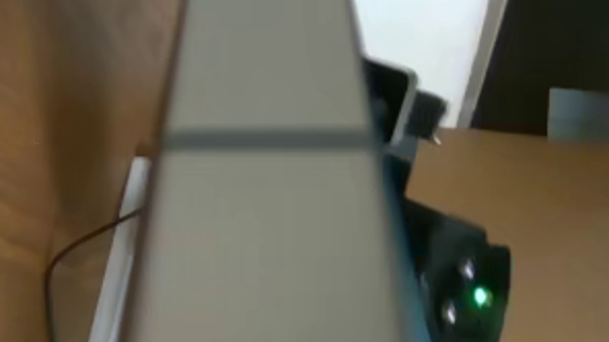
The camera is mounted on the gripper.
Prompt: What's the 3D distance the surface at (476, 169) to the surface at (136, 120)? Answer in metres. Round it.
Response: 0.59 m

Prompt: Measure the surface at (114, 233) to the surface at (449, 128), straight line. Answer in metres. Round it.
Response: 0.61 m

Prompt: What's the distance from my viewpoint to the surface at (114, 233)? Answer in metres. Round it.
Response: 0.72 m

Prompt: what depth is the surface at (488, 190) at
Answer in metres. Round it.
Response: 1.08 m

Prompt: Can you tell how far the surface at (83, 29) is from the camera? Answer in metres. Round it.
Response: 0.59 m

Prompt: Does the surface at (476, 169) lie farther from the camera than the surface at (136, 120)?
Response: yes

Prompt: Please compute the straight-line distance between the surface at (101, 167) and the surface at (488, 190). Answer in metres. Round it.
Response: 0.65 m

